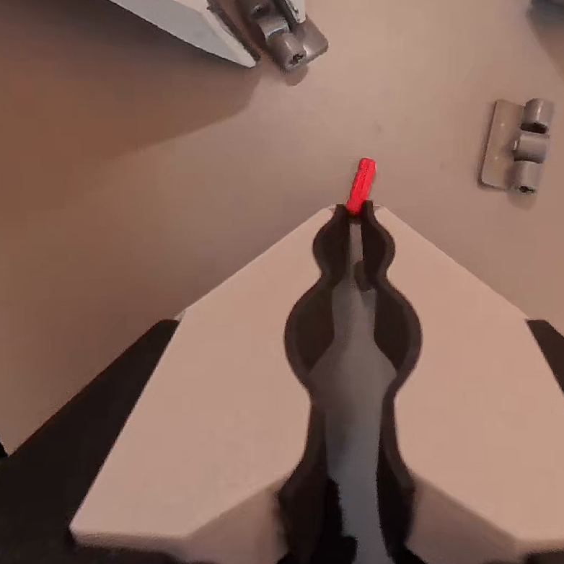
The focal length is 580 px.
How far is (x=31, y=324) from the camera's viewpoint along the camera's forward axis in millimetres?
165

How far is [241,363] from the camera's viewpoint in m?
0.088

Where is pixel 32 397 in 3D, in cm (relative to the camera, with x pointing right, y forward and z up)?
(-6.4, 16.2, -3.0)

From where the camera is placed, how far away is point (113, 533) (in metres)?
0.067

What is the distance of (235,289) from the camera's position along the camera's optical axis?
0.104 m

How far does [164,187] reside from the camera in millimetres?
164

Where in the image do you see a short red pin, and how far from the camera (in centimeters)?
(360,185), 15.1 centimeters

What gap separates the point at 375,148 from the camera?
0.156 meters

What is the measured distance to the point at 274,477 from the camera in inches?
2.79

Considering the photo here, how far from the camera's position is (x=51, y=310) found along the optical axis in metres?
0.164
